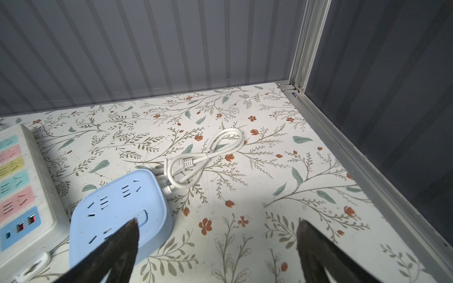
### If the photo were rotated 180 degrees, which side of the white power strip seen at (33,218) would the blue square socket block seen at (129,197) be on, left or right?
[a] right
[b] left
b

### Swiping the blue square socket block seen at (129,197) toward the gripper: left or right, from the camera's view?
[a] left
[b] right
b

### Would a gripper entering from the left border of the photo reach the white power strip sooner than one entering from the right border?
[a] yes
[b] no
a

